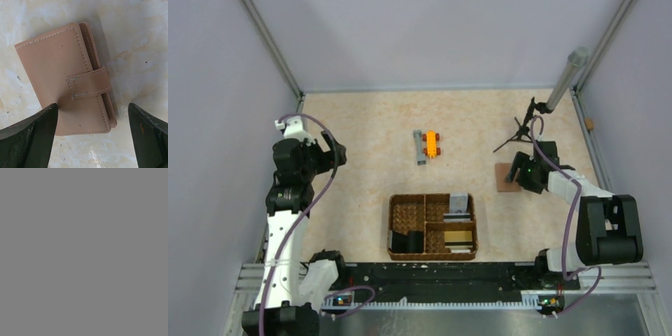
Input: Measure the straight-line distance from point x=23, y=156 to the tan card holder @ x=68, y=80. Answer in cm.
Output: Close to 7.6 centimetres.
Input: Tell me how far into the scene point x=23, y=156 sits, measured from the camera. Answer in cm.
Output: Its depth is about 8.0 centimetres.
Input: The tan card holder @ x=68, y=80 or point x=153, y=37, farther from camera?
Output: My answer is the tan card holder @ x=68, y=80.
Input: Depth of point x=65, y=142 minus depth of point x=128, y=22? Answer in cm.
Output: Approximately 7.4 centimetres.
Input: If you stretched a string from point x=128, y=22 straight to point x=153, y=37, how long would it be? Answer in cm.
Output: 2.4 centimetres or so.
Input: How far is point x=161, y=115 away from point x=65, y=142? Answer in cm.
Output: My estimate is 12.3 centimetres.
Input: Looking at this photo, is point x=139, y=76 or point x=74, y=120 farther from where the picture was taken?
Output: Point x=74, y=120 is further away.
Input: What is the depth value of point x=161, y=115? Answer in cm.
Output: Estimated at 14.0 centimetres.
